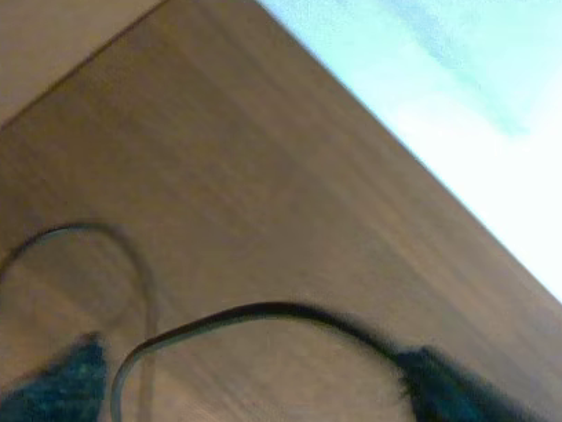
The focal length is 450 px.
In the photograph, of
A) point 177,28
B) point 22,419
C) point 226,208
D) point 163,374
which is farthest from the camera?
point 177,28

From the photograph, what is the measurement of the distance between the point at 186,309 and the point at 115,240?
93 mm

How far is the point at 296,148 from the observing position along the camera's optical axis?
54.3 cm

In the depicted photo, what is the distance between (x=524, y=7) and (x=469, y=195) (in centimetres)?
27.4

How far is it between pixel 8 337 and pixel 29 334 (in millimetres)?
15

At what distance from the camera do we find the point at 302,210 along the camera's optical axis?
521 mm

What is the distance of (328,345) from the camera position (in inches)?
19.12

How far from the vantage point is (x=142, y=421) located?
37.7cm

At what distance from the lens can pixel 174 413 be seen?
0.391 metres

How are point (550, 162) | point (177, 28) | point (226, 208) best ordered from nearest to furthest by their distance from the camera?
point (226, 208) → point (177, 28) → point (550, 162)

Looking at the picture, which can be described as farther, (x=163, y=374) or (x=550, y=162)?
(x=550, y=162)

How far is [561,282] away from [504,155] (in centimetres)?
25.2

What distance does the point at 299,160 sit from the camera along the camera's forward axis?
1.772 ft

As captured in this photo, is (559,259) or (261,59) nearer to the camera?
(261,59)

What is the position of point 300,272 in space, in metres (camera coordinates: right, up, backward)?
(0.022, -0.067, -0.496)

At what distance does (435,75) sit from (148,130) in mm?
343

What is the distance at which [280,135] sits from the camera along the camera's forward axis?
0.536 metres

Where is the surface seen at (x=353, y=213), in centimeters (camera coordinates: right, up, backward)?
(8.9, -0.2, -55.7)

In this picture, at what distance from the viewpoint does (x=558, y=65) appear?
18.45 inches

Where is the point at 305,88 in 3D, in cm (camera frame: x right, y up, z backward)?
(3.1, 15.7, -57.8)

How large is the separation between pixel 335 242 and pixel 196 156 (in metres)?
0.189

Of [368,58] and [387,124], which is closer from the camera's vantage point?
[368,58]

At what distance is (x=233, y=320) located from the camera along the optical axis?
43.3cm
